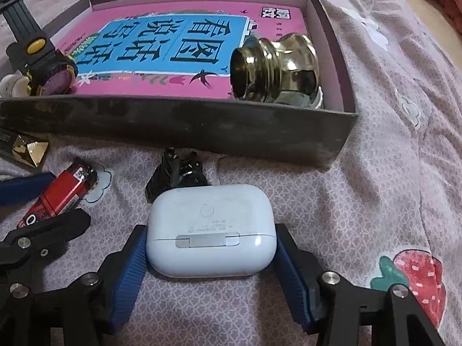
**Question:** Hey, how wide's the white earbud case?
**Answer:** ~57mm

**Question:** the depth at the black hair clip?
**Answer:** ~125mm

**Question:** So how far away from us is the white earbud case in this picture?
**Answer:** ~103mm

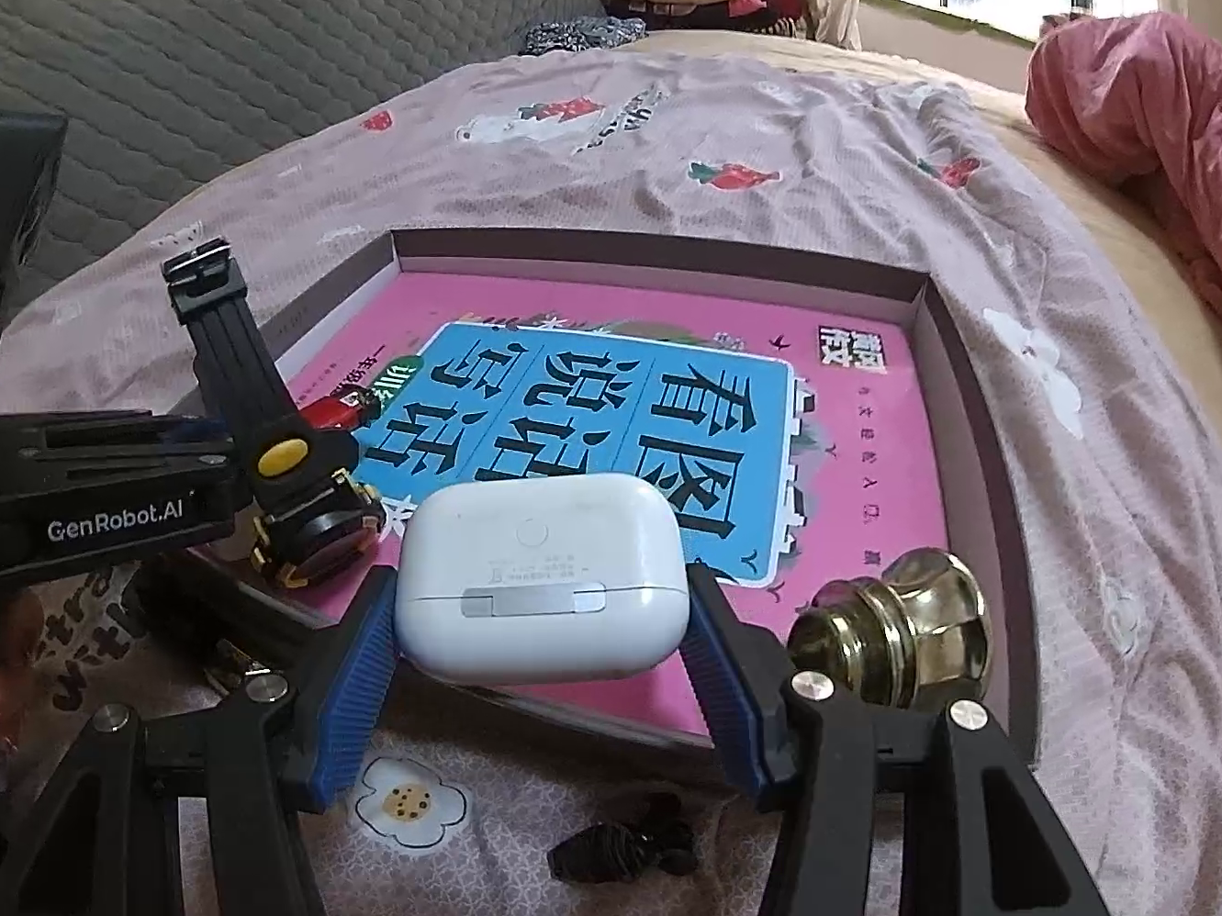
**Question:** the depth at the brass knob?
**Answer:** ~87mm

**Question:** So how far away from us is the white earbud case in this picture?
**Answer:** ~103mm

